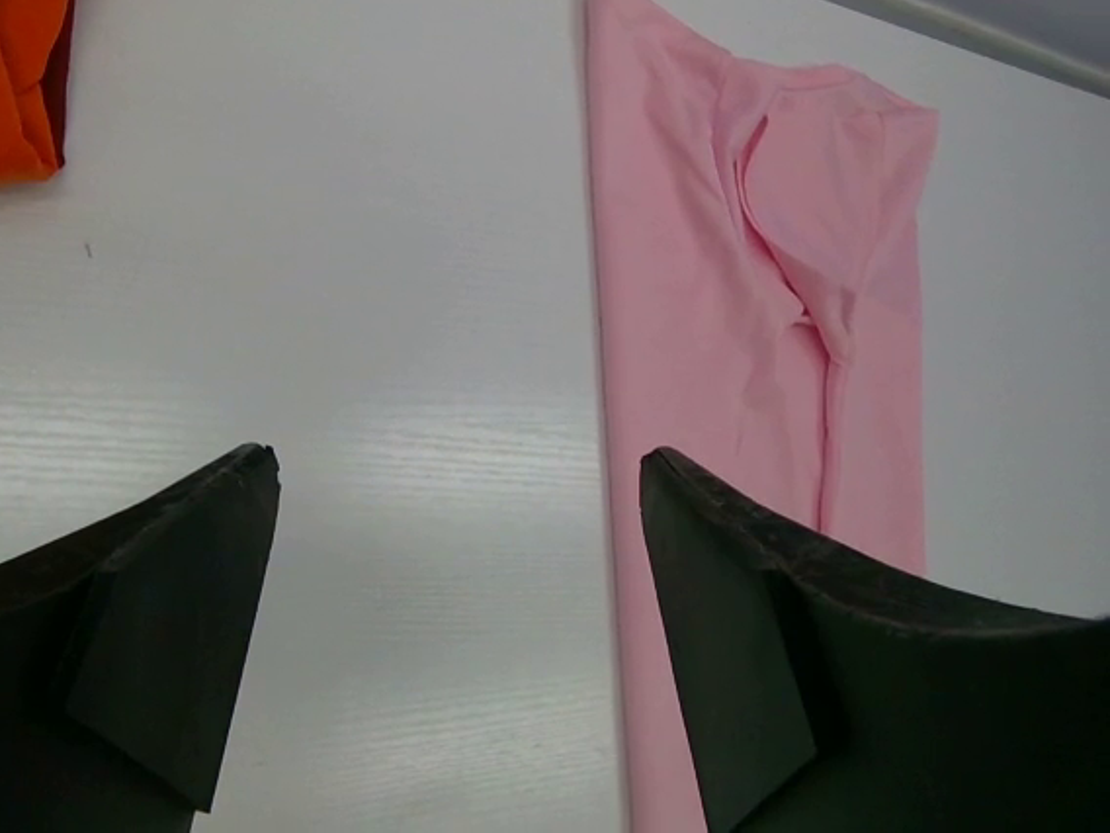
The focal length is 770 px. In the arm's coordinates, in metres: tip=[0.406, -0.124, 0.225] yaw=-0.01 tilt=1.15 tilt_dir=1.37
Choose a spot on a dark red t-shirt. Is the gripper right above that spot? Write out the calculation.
Dark red t-shirt: pixel (61, 81)
Where the gripper would land: (292, 506)
Offset right in the image ≈ -0.107 m
Offset up in the image ≈ 0.174 m
Image right, in the arm's axes = (cos(yaw), sin(yaw)) = (cos(-0.01), sin(-0.01)) = (1.000, -0.010)
Image up, in the arm's axes = (-sin(yaw), cos(yaw)) = (0.010, 1.000)
Move = offset right × image right + offset up × image up = -0.107 × (1.000, -0.010) + 0.174 × (0.010, 1.000) = (-0.105, 0.175) m
Target = tip + move = (0.406, -0.124) + (-0.105, 0.175) = (0.301, 0.051) m
Length of the move = √((-0.105)² + 0.175²) = 0.204 m
Lined up (within 0.02 m)? 0.204 ≥ 0.02, so no
